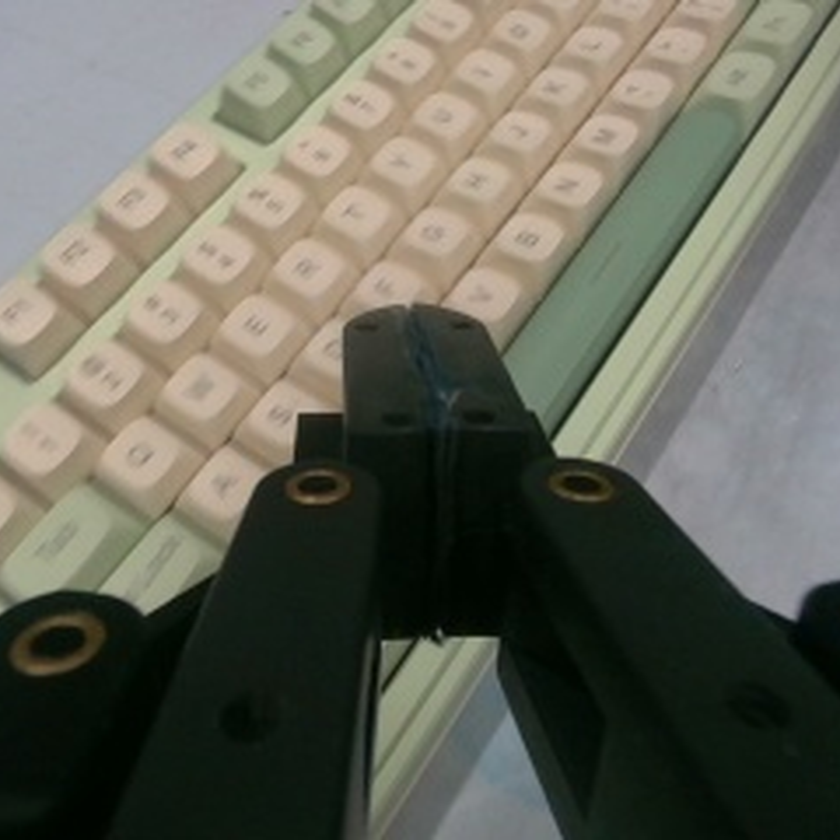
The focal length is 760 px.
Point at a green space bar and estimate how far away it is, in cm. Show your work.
Pixel: (586, 309)
Endpoints: (591, 234), (654, 278)
Span in the image = √((654 − 591)² + (278 − 234)²) = 77 px
Physical span ≈ 1.7 cm
Depth = focal length × physical span / span in the image = 760 × 1.7 / 77 = 16.8 cm
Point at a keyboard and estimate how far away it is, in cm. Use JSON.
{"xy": [509, 162], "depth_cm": 18.7}
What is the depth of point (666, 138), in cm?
18.7
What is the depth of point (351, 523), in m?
0.074
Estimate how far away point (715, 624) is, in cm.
6.1
